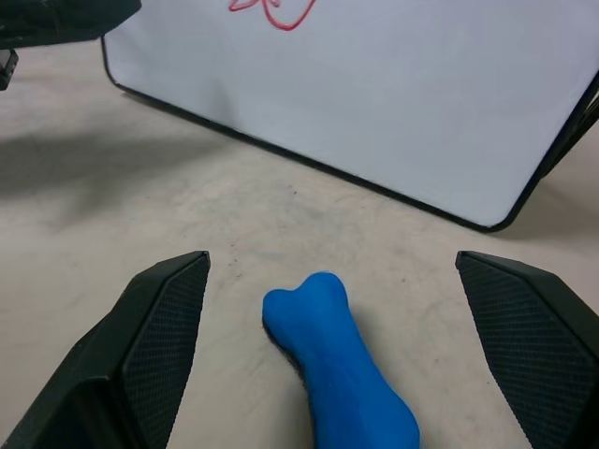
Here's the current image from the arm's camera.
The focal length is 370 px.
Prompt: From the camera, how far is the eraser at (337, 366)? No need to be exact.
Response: About 5 in from the camera.

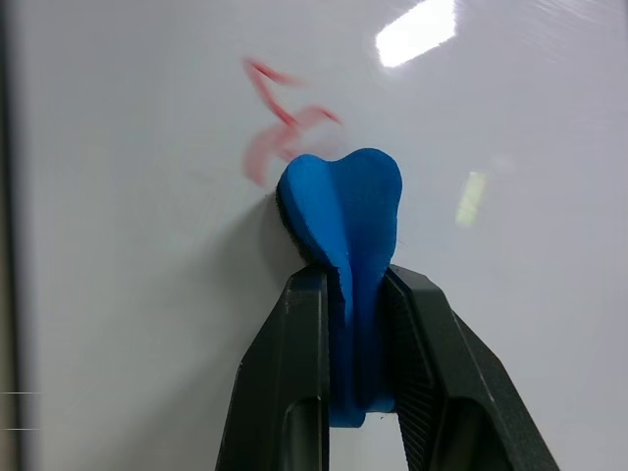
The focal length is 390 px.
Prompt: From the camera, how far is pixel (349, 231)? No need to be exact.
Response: About 4 in from the camera.

